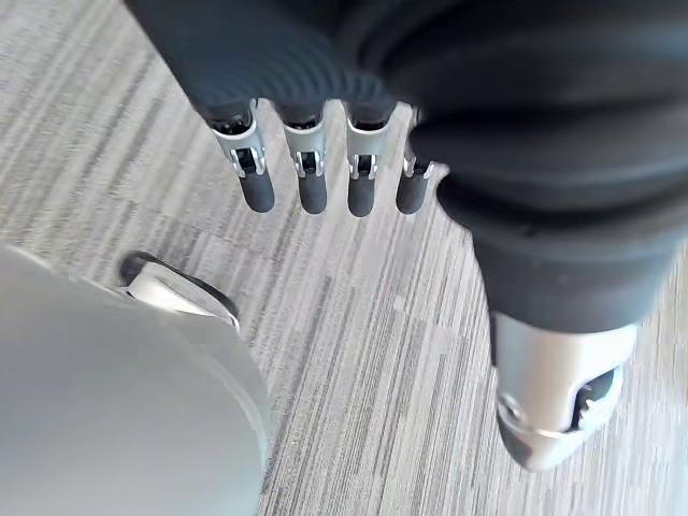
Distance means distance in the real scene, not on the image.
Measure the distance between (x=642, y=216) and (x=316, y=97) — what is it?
0.193ft

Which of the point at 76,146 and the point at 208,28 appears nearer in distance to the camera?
the point at 208,28

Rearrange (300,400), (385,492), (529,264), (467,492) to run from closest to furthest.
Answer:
(529,264)
(300,400)
(385,492)
(467,492)

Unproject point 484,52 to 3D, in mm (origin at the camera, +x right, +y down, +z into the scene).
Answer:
(16, -26, 39)

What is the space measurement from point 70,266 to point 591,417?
0.610 metres

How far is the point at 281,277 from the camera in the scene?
2.090ft

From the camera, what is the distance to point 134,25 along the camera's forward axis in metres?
0.519

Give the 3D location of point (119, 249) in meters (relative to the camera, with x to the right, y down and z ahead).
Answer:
(-0.359, -0.028, 0.500)

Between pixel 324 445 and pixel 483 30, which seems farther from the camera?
pixel 324 445

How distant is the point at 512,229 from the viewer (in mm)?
55

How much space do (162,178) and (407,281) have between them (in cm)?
57.0

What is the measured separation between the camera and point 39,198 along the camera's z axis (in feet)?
1.489

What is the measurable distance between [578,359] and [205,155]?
0.617m

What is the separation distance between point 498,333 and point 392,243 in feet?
2.322

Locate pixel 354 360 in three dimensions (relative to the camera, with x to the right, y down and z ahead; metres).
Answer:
(0.000, 0.206, 0.727)

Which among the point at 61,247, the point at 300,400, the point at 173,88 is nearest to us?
the point at 61,247

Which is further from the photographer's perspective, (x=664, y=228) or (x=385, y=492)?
(x=385, y=492)

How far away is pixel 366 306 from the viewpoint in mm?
752

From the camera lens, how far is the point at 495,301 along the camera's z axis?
98mm

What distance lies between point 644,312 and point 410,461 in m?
0.866

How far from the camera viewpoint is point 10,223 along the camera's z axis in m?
0.436

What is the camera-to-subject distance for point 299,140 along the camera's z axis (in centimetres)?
15.2

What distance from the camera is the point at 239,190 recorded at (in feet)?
1.963
